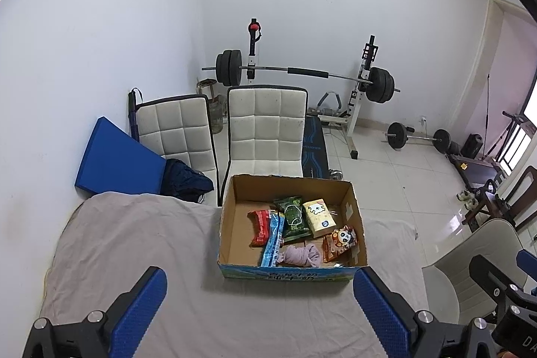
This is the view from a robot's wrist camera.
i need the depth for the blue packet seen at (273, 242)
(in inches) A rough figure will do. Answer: around 22 in
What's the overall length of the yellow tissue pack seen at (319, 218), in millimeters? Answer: around 99 mm
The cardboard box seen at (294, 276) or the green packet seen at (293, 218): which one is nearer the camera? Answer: the cardboard box
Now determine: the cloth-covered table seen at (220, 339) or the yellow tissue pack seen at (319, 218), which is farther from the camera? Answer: the yellow tissue pack
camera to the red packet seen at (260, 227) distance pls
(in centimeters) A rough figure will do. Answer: around 58 cm
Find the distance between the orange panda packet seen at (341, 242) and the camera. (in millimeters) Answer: around 527 mm
